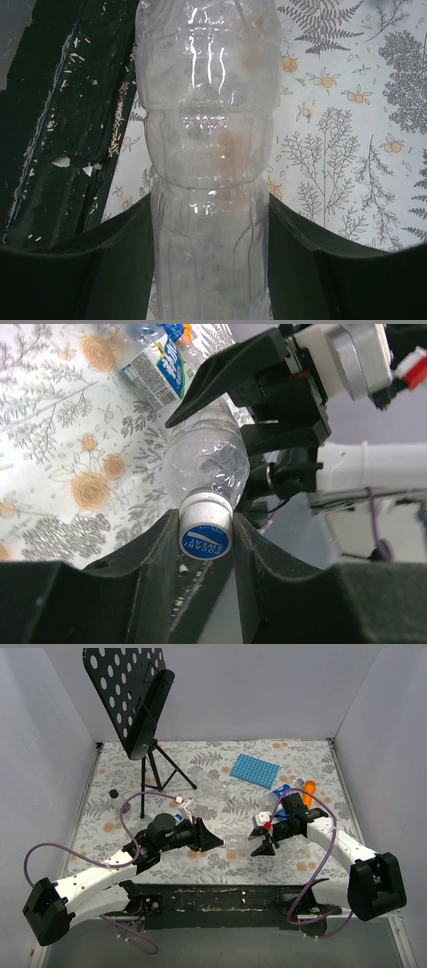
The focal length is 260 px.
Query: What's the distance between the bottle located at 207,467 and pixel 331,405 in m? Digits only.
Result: 0.591
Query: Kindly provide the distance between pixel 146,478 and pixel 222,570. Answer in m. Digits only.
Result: 0.200
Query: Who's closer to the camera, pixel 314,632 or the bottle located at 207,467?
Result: pixel 314,632
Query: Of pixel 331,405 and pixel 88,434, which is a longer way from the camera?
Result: pixel 331,405
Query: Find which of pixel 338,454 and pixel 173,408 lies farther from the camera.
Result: pixel 338,454
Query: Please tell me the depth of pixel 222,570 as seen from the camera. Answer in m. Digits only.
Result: 0.426
